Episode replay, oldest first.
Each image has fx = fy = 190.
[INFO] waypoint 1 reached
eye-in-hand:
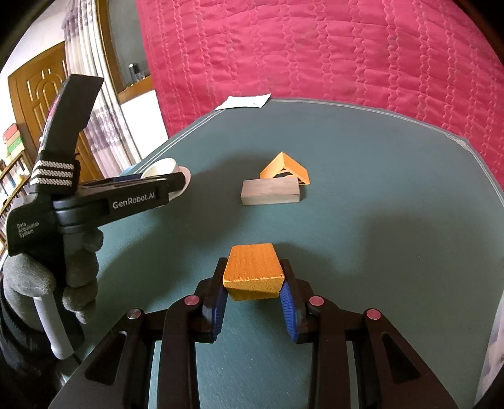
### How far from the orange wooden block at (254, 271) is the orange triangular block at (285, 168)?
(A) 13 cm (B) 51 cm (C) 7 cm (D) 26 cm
A

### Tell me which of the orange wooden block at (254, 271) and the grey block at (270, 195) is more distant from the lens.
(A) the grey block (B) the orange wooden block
A

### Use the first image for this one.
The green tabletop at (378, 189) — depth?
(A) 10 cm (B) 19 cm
B

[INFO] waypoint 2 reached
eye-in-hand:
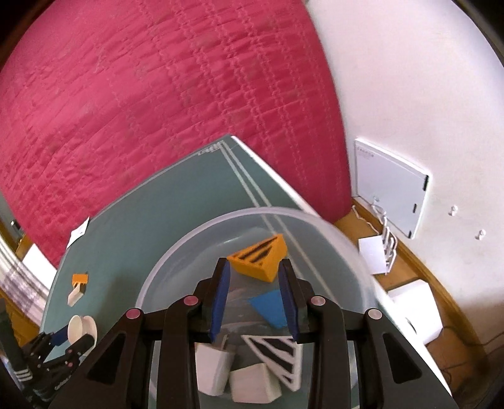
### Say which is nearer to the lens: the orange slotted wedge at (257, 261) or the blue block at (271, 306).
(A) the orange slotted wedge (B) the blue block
B

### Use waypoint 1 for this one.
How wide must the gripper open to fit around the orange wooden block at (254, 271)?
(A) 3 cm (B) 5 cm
A

